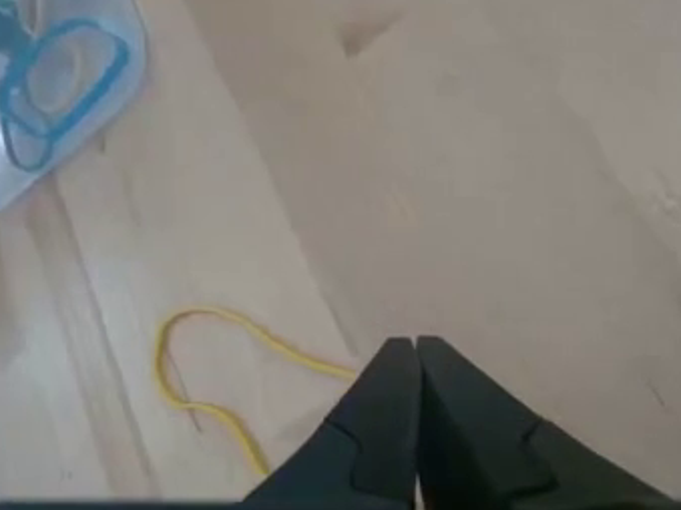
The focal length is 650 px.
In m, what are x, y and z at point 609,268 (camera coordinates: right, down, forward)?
(0.072, 0.003, 0.171)

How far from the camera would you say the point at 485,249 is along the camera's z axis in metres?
0.189

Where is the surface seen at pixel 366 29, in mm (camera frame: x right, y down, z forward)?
(9, -76, 221)

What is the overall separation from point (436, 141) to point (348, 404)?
0.449ft

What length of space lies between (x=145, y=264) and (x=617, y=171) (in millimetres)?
173

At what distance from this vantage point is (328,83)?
0.225 m

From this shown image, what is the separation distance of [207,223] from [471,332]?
10.8 cm

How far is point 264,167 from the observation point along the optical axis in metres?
0.234

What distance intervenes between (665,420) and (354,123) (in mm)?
128

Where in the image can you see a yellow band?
[205,380]

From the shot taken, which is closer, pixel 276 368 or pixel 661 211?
pixel 661 211

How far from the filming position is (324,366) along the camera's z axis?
8.26 inches

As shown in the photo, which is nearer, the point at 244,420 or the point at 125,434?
the point at 244,420

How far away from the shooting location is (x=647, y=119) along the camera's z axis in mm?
172

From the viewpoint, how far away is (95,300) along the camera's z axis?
0.877 ft

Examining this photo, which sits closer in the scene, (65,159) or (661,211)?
(661,211)

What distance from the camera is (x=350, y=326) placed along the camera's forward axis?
0.207 m

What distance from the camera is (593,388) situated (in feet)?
0.554
